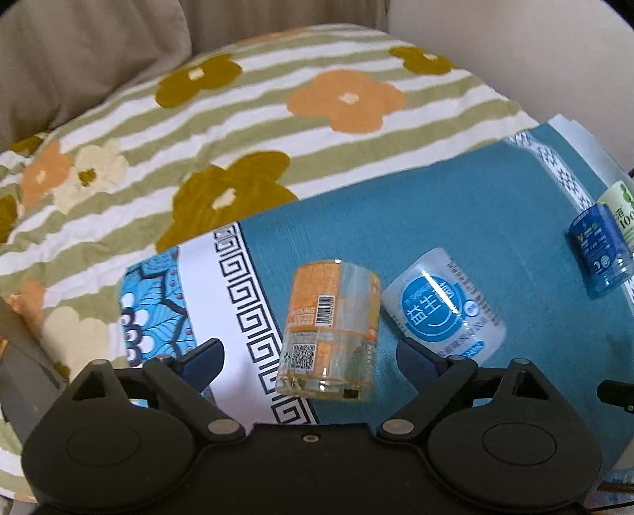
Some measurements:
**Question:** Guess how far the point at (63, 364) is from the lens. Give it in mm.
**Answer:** About 378 mm from the camera.

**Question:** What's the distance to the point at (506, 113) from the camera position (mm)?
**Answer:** Looks like 534 mm.

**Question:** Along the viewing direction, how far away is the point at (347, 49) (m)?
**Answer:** It's 0.74 m away.

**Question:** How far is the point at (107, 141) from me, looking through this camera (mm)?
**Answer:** The depth is 617 mm.

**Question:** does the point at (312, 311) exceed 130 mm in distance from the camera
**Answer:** yes

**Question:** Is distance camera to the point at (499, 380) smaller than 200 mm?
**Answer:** yes

